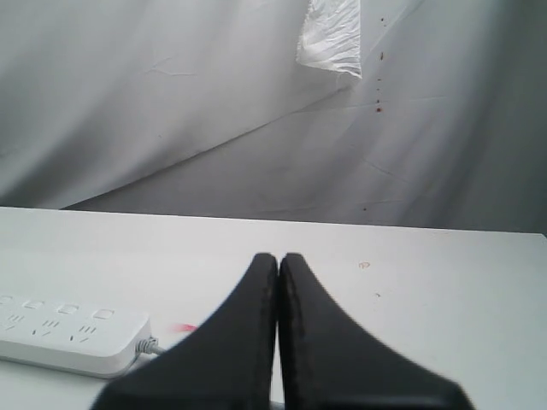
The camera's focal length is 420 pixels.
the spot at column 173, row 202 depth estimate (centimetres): 113.4
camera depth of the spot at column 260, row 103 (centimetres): 102.9
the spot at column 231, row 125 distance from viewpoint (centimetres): 105.1
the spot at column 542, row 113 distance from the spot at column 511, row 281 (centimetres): 62.3
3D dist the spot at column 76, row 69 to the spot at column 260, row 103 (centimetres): 45.1
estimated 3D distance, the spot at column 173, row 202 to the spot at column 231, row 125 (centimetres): 26.7
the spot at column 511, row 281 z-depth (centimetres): 55.7
